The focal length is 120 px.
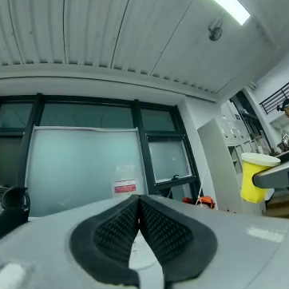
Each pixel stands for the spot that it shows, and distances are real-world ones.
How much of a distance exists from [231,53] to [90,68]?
8.417ft

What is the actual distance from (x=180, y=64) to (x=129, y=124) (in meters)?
1.428

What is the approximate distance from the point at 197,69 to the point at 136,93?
1.313 m

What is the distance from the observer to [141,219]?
0.343ft

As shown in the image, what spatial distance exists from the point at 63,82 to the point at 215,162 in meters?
2.603

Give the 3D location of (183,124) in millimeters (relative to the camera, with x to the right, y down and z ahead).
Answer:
(806, -408, 2381)

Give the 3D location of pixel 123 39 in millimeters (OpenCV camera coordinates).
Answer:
(-268, -1434, 1294)

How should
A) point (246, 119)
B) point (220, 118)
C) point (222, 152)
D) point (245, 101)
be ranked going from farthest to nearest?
point (245, 101) → point (246, 119) → point (220, 118) → point (222, 152)

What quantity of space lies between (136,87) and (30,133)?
1759mm

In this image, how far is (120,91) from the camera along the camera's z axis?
1885 millimetres

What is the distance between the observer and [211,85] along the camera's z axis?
251.3 centimetres

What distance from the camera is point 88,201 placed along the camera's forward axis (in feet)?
4.478

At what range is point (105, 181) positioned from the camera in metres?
1.536

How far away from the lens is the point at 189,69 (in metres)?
2.009

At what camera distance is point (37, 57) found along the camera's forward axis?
111.2 cm

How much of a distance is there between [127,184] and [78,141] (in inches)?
41.20

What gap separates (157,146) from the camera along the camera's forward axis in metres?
2.053

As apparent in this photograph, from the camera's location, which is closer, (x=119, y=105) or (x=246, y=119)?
(x=119, y=105)

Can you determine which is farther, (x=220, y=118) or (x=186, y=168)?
(x=186, y=168)

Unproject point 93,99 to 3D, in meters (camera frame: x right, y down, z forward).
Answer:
(-0.856, -0.765, 1.855)

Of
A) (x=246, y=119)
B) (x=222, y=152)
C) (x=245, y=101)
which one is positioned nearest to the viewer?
(x=222, y=152)

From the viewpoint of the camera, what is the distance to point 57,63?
1.334m

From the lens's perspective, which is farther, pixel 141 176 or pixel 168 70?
pixel 168 70
